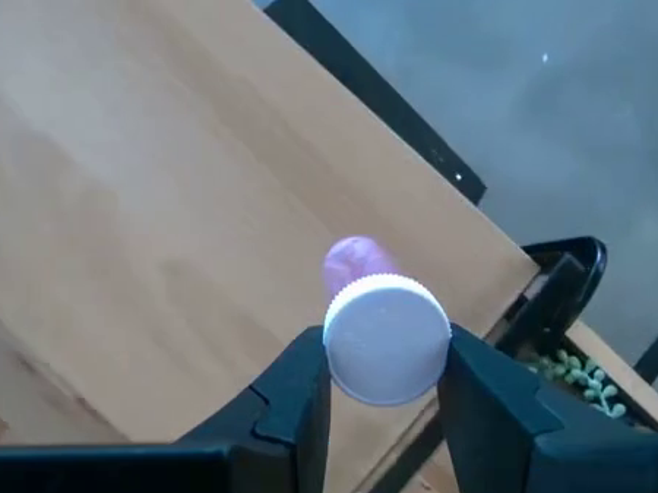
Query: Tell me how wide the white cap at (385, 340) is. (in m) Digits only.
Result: 0.026
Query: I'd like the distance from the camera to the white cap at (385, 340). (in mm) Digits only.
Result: 96
